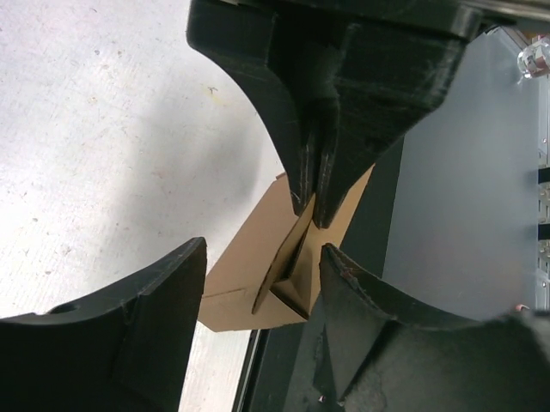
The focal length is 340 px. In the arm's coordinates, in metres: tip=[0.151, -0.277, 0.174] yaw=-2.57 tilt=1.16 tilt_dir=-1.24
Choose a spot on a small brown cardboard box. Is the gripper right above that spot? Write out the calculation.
Small brown cardboard box: pixel (262, 285)
Going straight down, the gripper lands at: (177, 264)
Offset right in the image ≈ 0.014 m
Offset up in the image ≈ -0.016 m
Image right, in the arm's axes = (cos(yaw), sin(yaw)) = (cos(-2.57), sin(-2.57)) = (-0.841, -0.541)
Image up, in the arm's axes = (-sin(yaw), cos(yaw)) = (0.541, -0.841)
Move = offset right × image right + offset up × image up = 0.014 × (-0.841, -0.541) + (-0.016) × (0.541, -0.841) = (-0.020, 0.006) m
Goal = tip + move = (0.151, -0.277) + (-0.020, 0.006) = (0.131, -0.271) m
Distance to move = √((-0.020)² + 0.006²) = 0.021 m
Lined up (within 0.02 m)? 0.021 ≥ 0.02, so no
